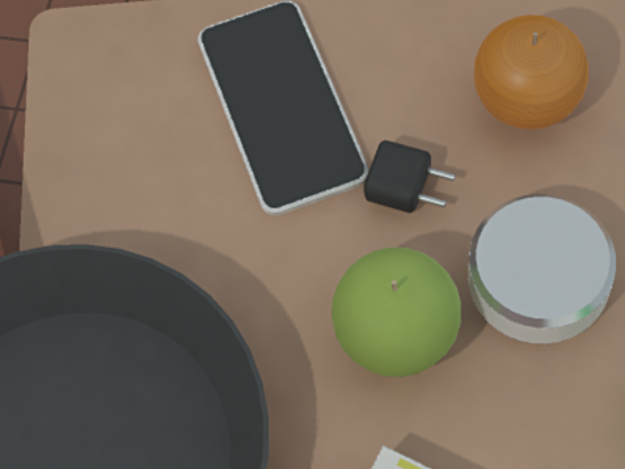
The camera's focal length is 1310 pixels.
- d(the phone seen at column 282, row 108, point column 16, row 123): 18 cm.
- range to point column 64, row 136: 86 cm.
- the pan seen at column 45, row 401 depth from viewpoint: 78 cm.
- true distance the plug seen at column 401, row 177 to point column 615, row 404: 18 cm.
- point column 81, row 408 distance from the pan seen at column 45, row 401: 2 cm.
